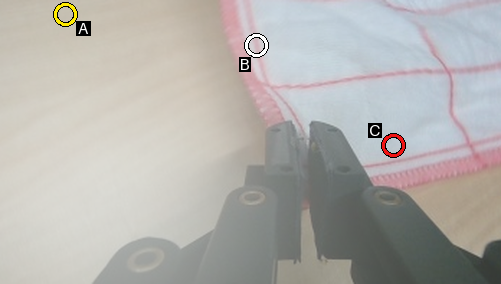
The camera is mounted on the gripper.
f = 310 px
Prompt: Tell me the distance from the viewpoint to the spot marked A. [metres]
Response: 0.159 m

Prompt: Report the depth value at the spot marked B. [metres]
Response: 0.146 m

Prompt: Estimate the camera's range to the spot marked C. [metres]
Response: 0.117 m

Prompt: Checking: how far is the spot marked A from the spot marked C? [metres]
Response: 0.165 m

